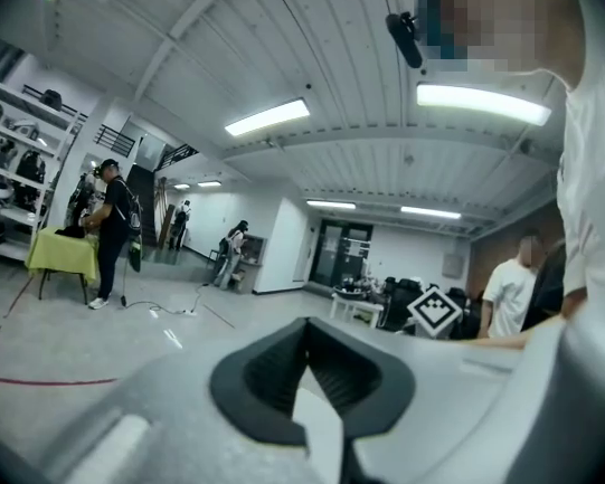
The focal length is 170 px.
Give the 3D distance separating the point at 383,126 and the point at 206,164. (Unit: metres)
4.48 meters

Which one is more in the foreground, the point at 383,126 or the point at 365,179?
the point at 383,126

what depth is the point at 206,164 at
(Unit: metres)
4.12 meters

Is it the case that the point at 238,315 lies farther from the camera than the point at 305,237?
no

Check whether the distance from the camera to the point at 270,132 is below 6 meters.
yes

If I'm looking through this camera, how far away is the point at 283,181 in metres?
4.10 meters

